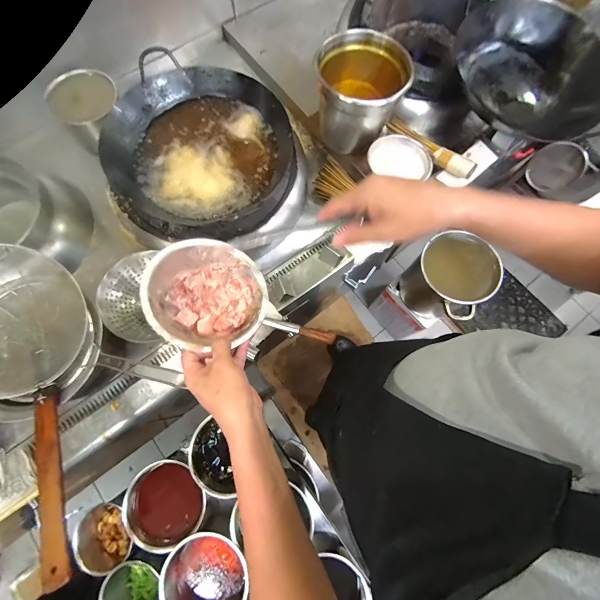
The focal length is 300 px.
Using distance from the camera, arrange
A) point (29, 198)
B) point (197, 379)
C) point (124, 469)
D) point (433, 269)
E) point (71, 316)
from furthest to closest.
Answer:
point (124, 469), point (433, 269), point (29, 198), point (71, 316), point (197, 379)

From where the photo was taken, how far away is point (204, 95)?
778 mm

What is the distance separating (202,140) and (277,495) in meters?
0.773

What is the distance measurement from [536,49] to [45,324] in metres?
1.420

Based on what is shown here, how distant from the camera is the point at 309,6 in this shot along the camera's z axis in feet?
3.465

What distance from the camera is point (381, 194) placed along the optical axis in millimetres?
317

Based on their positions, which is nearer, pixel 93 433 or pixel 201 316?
pixel 201 316

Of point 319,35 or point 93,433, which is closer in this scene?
point 93,433

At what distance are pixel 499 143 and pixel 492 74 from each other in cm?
20.3

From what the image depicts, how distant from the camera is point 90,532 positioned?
60.2cm

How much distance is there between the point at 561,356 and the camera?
9.33 inches

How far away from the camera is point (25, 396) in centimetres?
59.3

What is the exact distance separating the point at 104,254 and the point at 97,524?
2.076ft

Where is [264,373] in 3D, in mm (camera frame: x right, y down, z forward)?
(-165, 342, 1401)

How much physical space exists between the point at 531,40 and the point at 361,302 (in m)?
1.045

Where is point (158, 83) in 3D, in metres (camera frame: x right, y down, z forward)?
(-0.346, -0.533, 0.741)

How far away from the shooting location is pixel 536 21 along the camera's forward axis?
839 mm

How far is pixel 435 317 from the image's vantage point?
116.7 cm

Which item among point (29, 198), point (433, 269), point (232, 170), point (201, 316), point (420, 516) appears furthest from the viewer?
point (433, 269)

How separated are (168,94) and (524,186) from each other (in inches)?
56.92

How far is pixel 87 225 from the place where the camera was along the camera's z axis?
861 millimetres

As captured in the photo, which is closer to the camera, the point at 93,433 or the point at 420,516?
the point at 420,516

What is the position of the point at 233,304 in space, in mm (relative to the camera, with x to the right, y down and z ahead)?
(-106, 7, 479)
